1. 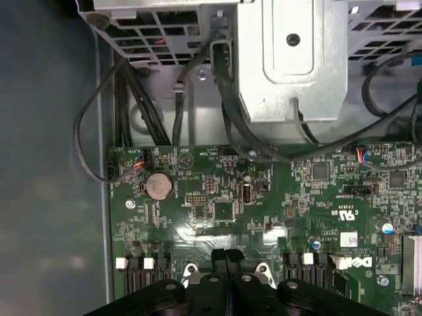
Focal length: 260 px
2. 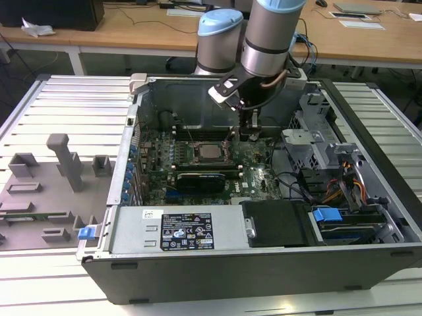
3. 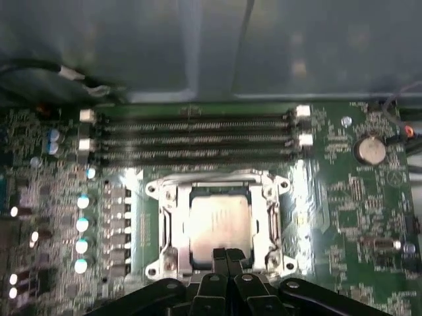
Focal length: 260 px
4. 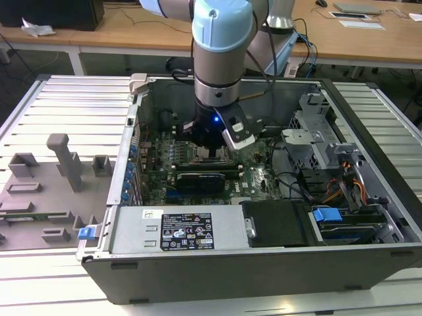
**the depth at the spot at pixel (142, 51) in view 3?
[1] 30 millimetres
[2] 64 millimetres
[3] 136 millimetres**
3

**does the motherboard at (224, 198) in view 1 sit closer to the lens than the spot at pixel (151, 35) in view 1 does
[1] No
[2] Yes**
1

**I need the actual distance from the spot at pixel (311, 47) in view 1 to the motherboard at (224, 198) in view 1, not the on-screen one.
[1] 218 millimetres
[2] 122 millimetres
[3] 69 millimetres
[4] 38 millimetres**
2

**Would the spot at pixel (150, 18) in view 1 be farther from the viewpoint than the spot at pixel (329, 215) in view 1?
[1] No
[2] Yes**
1

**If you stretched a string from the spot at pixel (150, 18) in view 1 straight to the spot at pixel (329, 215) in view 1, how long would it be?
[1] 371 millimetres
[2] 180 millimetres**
2

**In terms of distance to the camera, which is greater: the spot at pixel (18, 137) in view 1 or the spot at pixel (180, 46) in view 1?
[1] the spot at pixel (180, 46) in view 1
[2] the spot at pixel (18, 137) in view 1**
1

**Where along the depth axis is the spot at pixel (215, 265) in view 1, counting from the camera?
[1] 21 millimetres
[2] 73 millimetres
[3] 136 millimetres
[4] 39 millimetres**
3

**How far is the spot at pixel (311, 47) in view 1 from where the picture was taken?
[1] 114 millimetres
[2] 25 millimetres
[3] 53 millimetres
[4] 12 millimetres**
1

